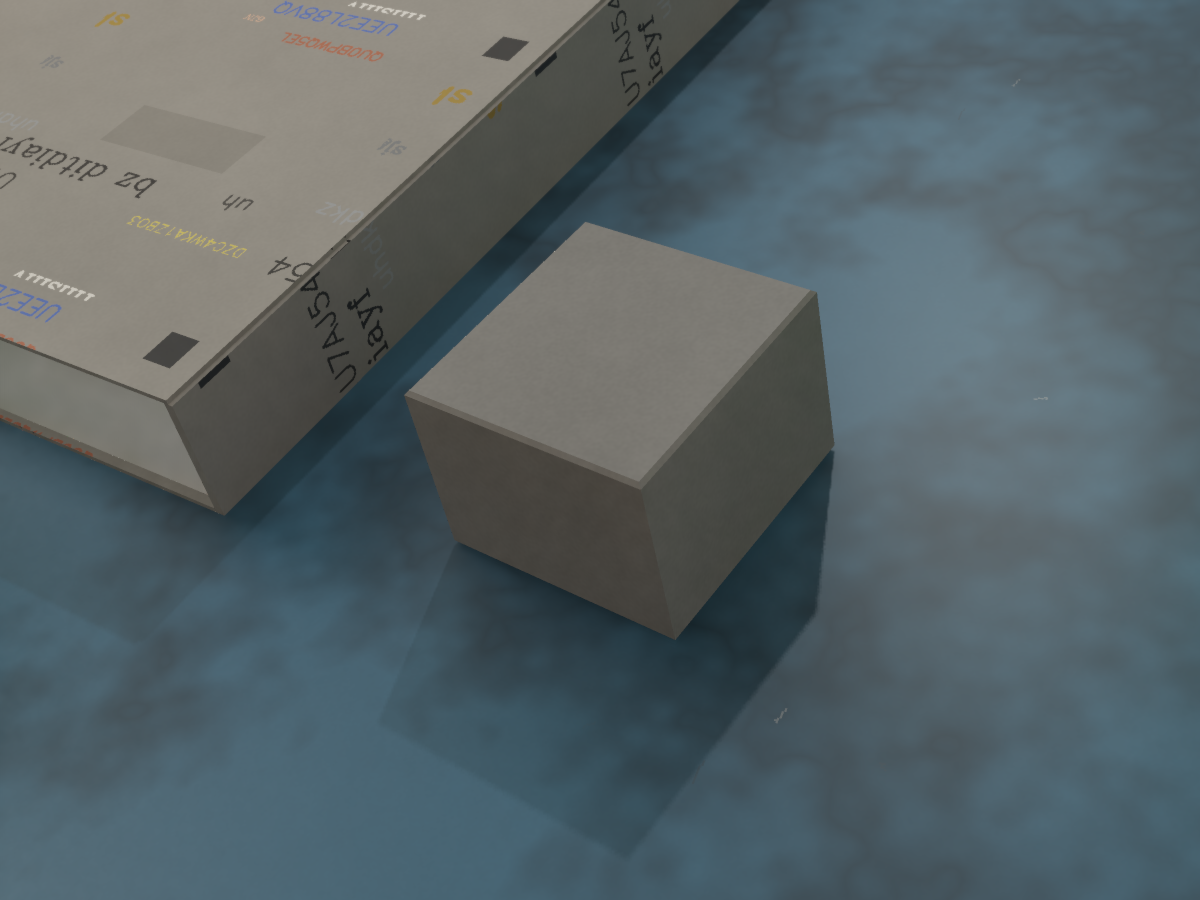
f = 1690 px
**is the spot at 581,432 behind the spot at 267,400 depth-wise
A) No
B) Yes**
A

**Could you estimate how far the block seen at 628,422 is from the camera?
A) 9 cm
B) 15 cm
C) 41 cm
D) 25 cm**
D

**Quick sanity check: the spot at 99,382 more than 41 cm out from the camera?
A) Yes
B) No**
B

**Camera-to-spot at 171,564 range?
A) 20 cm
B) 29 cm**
B

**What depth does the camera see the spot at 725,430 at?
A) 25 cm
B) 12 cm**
A

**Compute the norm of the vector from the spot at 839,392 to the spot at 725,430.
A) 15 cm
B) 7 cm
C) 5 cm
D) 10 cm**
C

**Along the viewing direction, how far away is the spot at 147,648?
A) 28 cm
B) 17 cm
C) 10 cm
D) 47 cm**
A

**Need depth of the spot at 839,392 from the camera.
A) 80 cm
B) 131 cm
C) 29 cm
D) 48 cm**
C

